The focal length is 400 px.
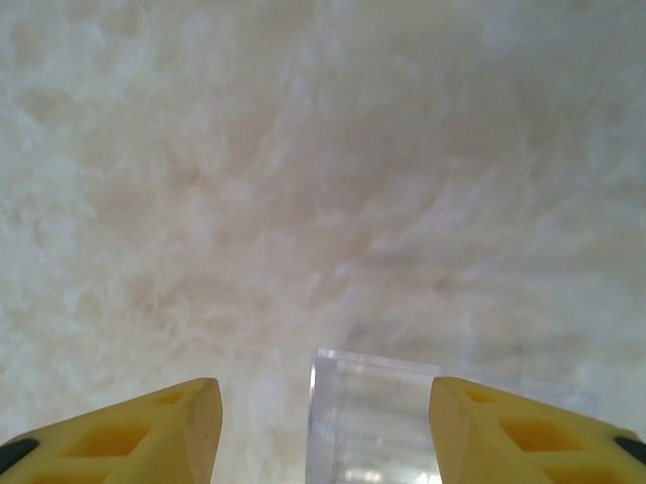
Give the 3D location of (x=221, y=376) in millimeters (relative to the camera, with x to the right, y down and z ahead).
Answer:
(-62, 79, 240)

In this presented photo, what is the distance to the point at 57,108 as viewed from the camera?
29.1cm

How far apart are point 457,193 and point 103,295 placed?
236 mm

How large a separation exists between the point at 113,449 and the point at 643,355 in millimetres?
218

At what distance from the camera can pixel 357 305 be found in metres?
0.221

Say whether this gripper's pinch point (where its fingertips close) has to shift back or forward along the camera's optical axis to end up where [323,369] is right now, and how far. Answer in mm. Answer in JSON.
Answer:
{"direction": "forward", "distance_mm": 130}

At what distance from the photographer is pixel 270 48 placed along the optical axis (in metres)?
0.246

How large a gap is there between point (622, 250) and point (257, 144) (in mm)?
202

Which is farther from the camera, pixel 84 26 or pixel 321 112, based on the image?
pixel 84 26

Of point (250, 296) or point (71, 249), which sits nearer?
point (250, 296)

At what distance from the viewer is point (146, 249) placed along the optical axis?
10.27 inches

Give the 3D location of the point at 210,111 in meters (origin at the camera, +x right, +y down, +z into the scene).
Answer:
(-0.073, -0.087, 0.255)

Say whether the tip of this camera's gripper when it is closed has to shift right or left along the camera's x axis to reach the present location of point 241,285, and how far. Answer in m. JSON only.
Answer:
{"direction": "left", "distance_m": 0.050}

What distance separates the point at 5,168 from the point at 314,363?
0.919ft

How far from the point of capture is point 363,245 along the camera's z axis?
0.222 m

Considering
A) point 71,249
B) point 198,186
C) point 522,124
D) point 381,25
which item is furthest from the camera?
point 71,249

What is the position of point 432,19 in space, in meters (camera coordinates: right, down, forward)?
(0.061, -0.127, 0.220)

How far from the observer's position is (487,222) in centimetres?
20.6

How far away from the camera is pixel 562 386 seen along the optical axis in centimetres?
19.1

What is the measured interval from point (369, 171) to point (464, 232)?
0.061 m

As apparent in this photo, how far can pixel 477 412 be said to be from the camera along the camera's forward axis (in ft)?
0.233

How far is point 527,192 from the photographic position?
0.201m

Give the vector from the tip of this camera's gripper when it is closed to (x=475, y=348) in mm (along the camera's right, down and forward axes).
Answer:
(78, 17, 109)

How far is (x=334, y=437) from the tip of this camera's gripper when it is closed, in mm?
144

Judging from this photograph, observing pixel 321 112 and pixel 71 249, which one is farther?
pixel 71 249

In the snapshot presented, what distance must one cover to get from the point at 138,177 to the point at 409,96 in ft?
0.599

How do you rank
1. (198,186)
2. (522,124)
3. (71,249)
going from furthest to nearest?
1. (71,249)
2. (198,186)
3. (522,124)
